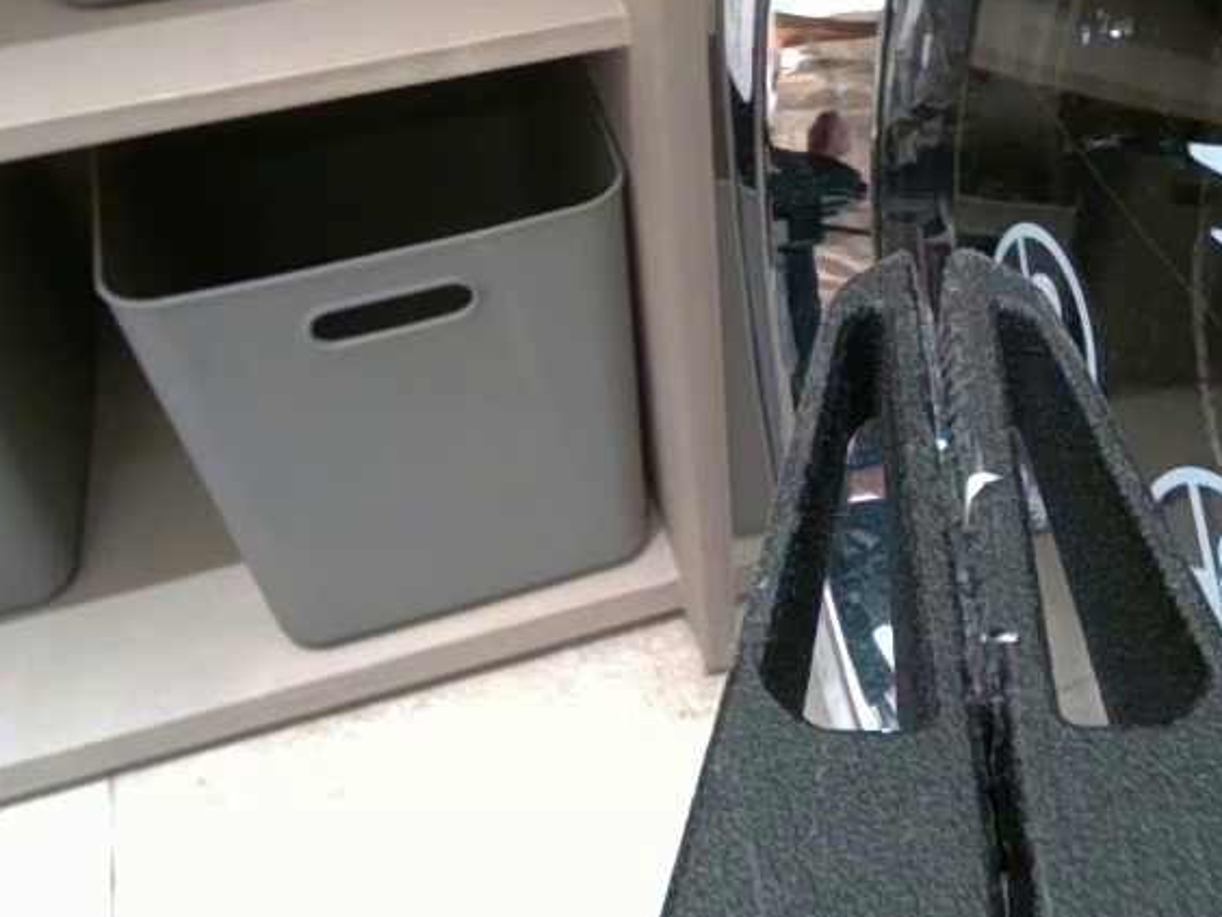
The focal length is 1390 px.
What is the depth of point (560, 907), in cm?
79.7
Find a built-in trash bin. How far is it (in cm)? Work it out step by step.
Position in the image: (365, 263)
Opposite edges: (165, 405), (629, 316)
Size in the image = √((629 − 165)² + (405 − 316)²) = 472 px
Physical size ≈ 24.1 cm
Depth = focal length × physical size ÷ size in the image = 1390 × 24.1 ÷ 472 = 71.0 cm
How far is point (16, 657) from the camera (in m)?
0.864
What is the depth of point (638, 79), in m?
0.650
